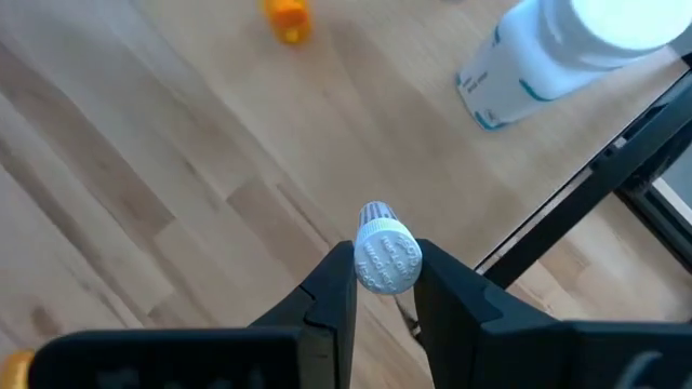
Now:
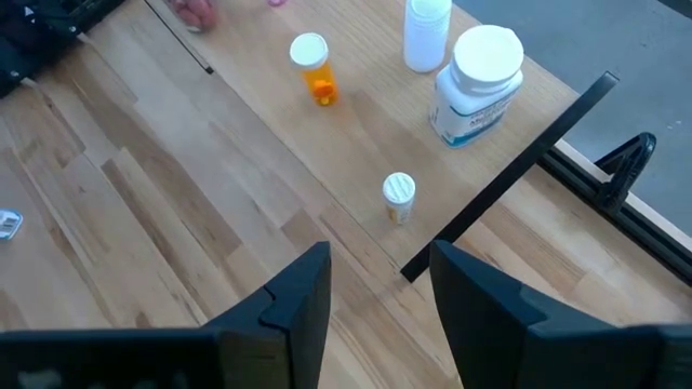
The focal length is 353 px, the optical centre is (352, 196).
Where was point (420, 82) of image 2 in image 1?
[449, 18]
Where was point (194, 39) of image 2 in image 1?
out of view
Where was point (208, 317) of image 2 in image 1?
[138, 313]
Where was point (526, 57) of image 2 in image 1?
out of view
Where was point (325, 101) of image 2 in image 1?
[293, 35]
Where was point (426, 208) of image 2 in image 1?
[443, 221]
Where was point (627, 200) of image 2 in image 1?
[652, 183]
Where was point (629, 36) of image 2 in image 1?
out of view
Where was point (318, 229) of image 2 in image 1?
[277, 202]
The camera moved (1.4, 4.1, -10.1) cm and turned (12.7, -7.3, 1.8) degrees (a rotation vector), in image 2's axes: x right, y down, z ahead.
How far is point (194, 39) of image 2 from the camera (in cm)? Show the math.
In image 1: out of view, so can't triangulate
Depth ~ 33.5 cm
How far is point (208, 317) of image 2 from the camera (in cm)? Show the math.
In image 1: (138, 313)
Lens distortion: small
Corrected for the turn = (138, 313) rotated by (-12.7, 7.3, -1.8) degrees = (182, 403)
Disparity in y = 403 - 317 = 86 px
Pixels from centre = 403 - 196 = 207 px
Depth = (focal length * move down - pixels from centre * move ahead) / disparity = (353 * 4.1 - 207 * (-10.1)) / 86 = (1447.3 - (-2090.7)) / 86 = 3538 / 86 = 41.1 cm
